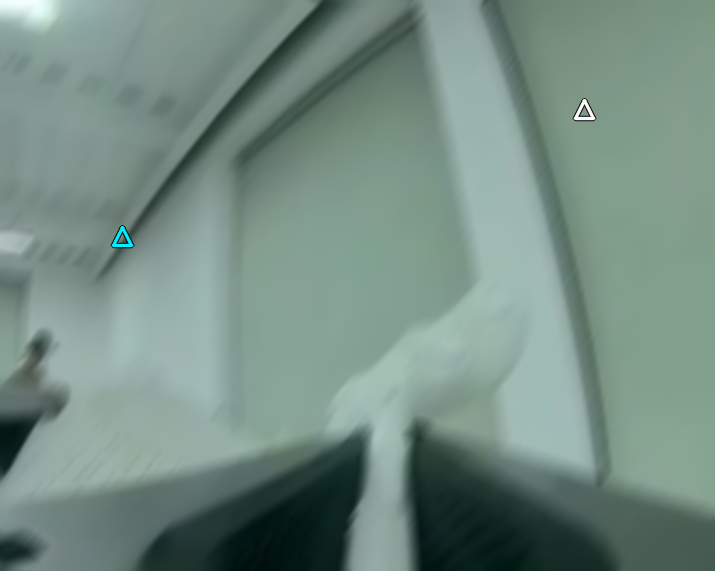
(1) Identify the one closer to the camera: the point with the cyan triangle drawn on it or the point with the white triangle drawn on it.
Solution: the point with the white triangle drawn on it
